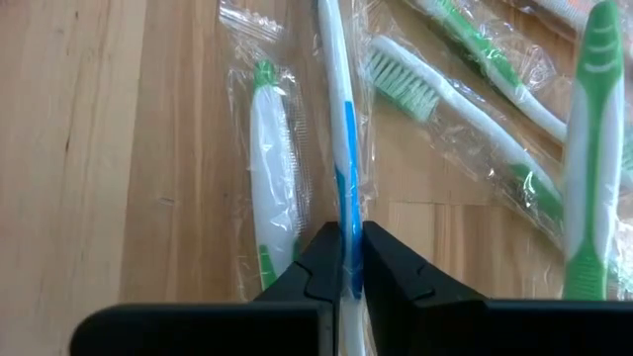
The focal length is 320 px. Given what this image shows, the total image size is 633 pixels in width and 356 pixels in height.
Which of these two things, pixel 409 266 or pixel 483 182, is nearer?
pixel 409 266

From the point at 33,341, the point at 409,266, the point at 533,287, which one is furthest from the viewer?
the point at 533,287

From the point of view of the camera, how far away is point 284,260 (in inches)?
3.86

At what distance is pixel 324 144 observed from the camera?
10.8cm

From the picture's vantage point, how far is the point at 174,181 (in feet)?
0.344

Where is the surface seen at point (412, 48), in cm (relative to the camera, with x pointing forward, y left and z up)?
(11.6, -3.3, 4.7)

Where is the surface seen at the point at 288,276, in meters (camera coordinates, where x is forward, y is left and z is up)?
(0.067, 0.007, -0.021)

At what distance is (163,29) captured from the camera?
108mm

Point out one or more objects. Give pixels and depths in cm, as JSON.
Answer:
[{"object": "green-and-white toothbrush", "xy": [272, 169], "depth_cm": 10.0}]

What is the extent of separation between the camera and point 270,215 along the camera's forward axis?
0.322 ft

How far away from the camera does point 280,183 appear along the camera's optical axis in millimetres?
100

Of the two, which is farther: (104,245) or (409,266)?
(104,245)

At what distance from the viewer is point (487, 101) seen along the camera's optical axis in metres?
0.119

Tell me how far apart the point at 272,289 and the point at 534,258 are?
10.4 centimetres

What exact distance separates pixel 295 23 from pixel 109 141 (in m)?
0.074

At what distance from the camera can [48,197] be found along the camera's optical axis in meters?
0.100

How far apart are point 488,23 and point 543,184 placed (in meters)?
0.063

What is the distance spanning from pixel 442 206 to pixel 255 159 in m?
0.067
